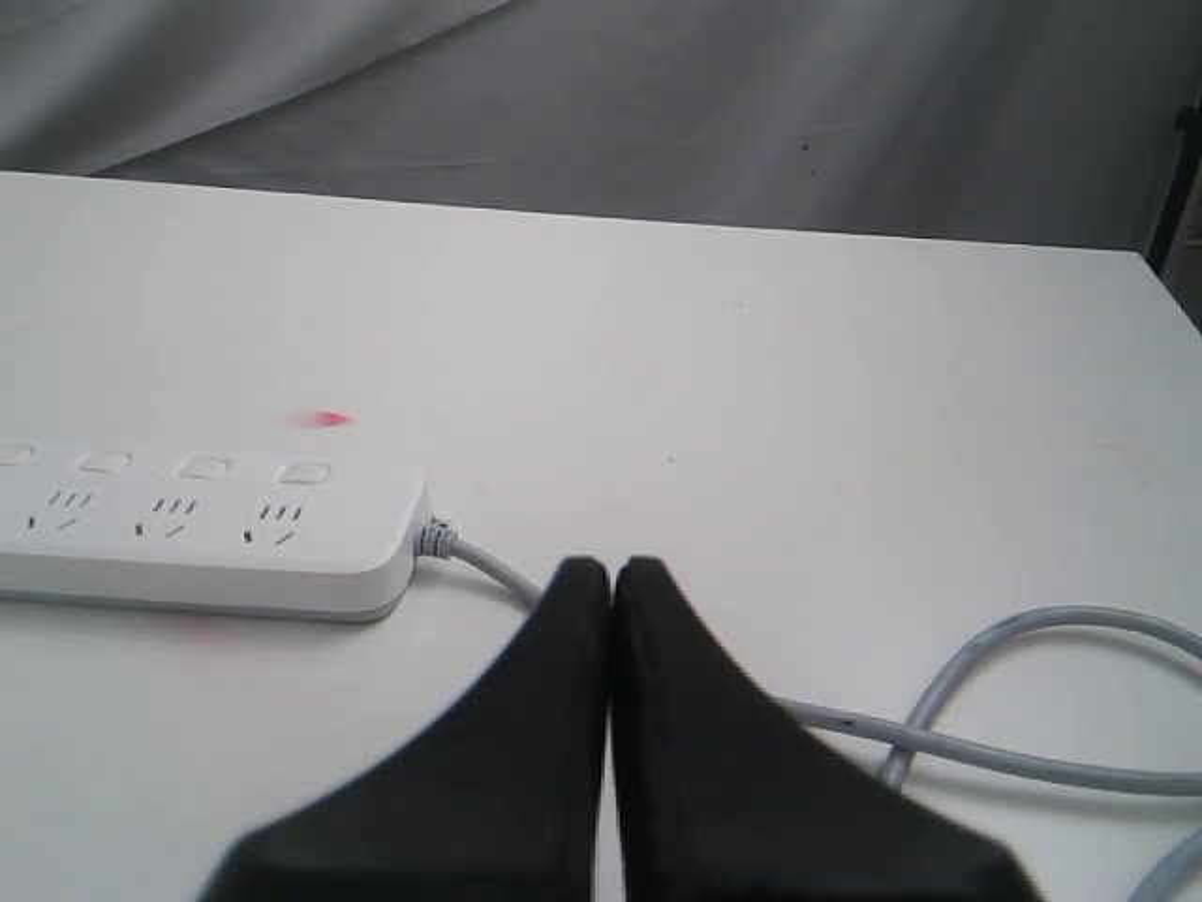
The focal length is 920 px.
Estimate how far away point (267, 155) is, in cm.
123.1
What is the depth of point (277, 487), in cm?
37.3
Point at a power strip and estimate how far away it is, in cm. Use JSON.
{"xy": [256, 534], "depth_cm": 34.9}
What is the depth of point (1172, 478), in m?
0.445
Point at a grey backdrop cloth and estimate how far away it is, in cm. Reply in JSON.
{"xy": [996, 121], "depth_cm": 113.7}
